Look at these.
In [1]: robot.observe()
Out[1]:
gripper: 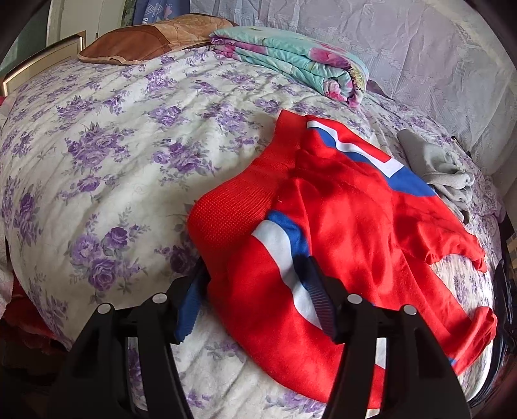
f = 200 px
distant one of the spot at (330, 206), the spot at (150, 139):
the spot at (150, 139)
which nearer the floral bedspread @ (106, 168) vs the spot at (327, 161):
the floral bedspread @ (106, 168)
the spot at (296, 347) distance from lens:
76 millimetres
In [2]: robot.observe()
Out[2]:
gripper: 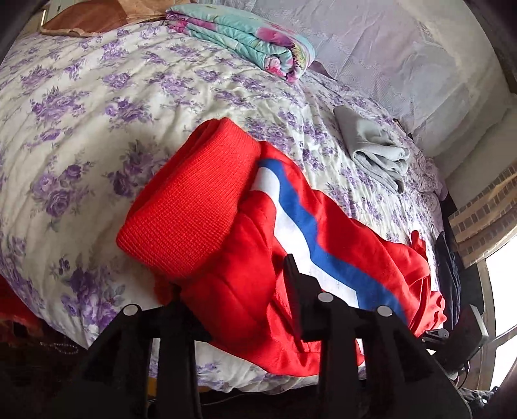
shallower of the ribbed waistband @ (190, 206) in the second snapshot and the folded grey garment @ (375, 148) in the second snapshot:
the ribbed waistband
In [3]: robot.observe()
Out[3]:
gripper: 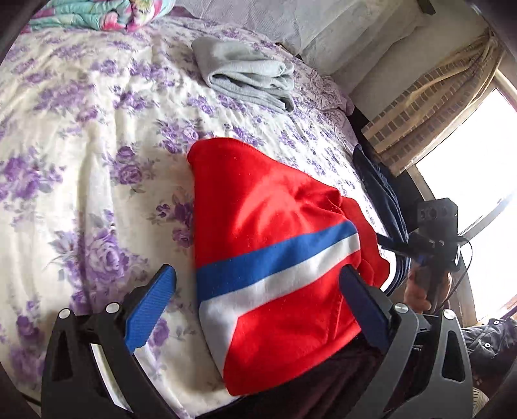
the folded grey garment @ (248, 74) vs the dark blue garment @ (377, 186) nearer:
the folded grey garment
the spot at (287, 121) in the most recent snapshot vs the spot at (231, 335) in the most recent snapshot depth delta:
304 millimetres
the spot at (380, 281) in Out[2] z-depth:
169 millimetres
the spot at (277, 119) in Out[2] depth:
266 millimetres
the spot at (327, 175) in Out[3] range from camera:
373 millimetres
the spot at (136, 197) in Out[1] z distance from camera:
121 millimetres
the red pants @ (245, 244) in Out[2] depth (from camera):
83 millimetres
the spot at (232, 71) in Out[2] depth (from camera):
309 millimetres
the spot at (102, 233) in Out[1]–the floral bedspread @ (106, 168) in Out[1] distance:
61 millimetres
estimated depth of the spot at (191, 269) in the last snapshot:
123 millimetres
